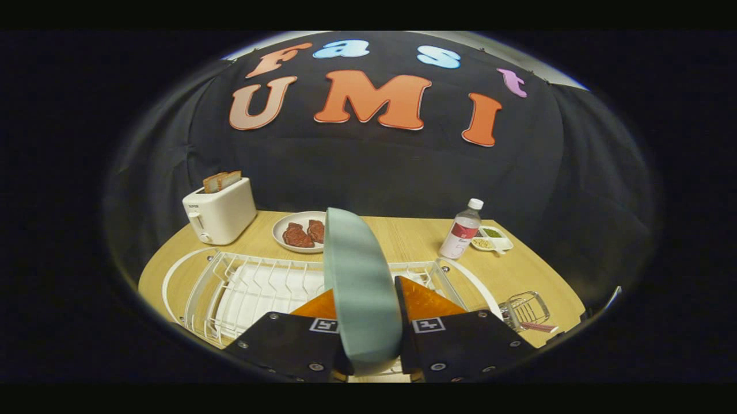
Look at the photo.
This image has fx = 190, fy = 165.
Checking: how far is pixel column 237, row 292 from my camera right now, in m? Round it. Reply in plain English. Pixel column 237, row 292 has a depth from the camera of 0.24 m.
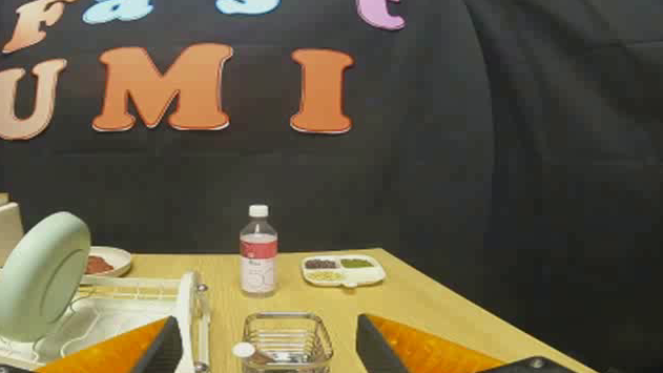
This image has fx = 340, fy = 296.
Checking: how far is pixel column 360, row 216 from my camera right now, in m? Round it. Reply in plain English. Pixel column 360, row 216 has a depth from the camera of 0.87 m.
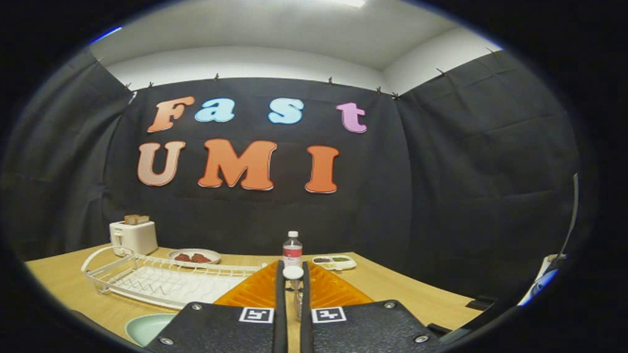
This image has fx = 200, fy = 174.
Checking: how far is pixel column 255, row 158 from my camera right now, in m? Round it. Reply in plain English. Pixel column 255, row 158 has a depth from the camera of 0.89 m.
